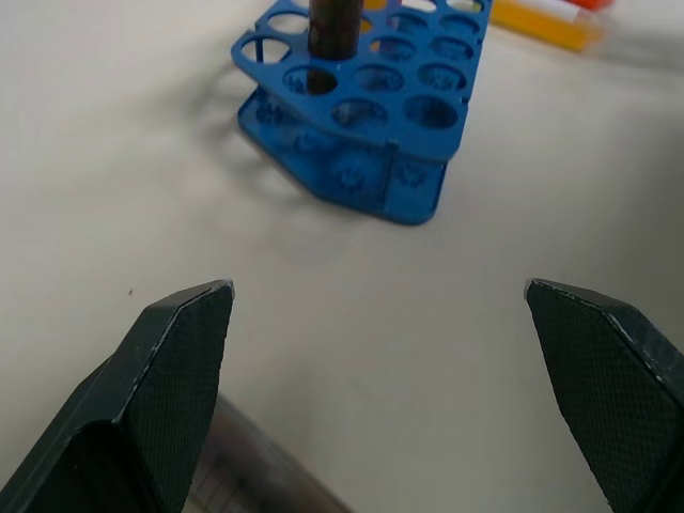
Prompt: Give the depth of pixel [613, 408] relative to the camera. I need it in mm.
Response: 70

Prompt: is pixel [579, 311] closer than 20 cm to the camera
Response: Yep

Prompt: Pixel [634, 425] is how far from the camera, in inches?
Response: 2.5

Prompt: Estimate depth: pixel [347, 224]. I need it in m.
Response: 0.217

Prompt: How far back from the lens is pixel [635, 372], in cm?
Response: 6.4

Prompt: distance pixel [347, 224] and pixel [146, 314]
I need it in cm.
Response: 15.1

